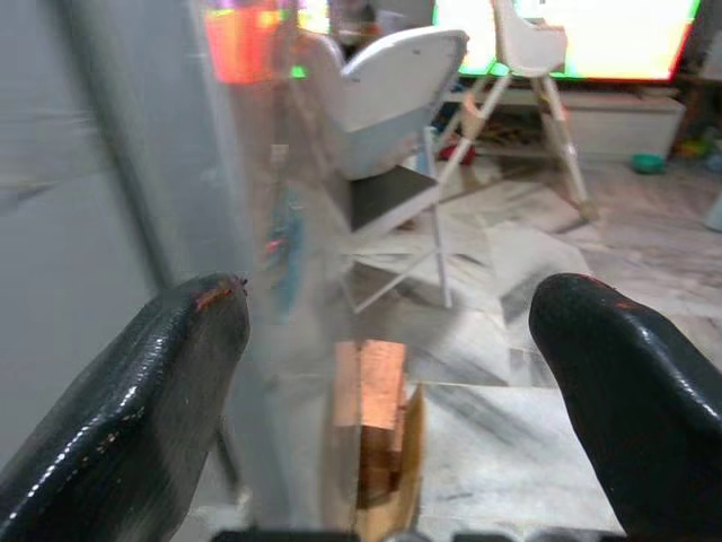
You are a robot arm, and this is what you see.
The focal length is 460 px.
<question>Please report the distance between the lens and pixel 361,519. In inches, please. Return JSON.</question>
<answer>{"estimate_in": 32.3}</answer>
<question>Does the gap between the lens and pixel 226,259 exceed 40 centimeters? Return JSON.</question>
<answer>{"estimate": false}</answer>
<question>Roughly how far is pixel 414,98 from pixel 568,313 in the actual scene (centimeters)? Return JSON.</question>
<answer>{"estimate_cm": 93.3}</answer>
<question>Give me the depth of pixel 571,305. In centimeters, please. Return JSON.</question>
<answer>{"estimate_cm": 8.9}</answer>
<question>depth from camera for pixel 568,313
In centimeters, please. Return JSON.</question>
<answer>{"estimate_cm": 9.0}</answer>
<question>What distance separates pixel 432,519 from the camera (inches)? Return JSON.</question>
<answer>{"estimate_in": 32.8}</answer>
